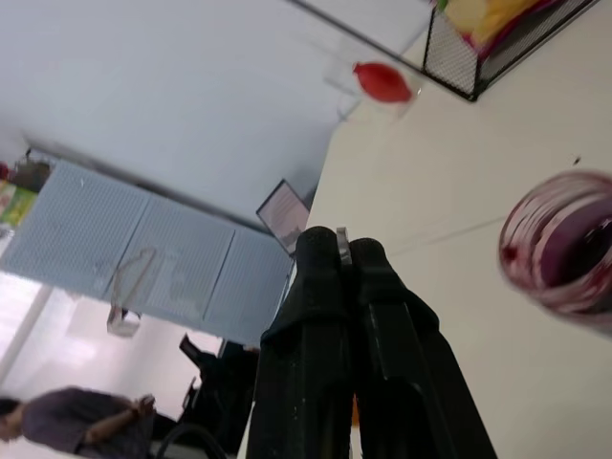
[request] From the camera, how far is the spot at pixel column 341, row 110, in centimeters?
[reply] 83.1
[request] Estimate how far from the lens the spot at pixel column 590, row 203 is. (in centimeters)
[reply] 13.5
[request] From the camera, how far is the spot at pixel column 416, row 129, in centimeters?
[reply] 48.0
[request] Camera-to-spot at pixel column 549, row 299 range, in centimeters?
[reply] 14.4
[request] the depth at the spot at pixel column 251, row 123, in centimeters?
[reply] 98.1
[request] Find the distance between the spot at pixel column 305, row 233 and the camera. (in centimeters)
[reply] 9.6
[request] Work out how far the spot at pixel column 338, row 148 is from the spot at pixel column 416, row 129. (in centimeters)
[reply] 30.5
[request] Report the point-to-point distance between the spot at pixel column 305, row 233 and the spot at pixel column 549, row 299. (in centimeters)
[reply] 11.0
